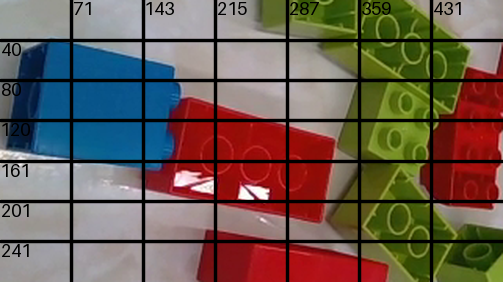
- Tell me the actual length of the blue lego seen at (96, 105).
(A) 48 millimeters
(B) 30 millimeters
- (A)
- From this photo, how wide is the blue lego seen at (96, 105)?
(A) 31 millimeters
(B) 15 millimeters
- (A)
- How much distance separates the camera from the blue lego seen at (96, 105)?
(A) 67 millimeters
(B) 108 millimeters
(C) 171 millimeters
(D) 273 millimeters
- (C)
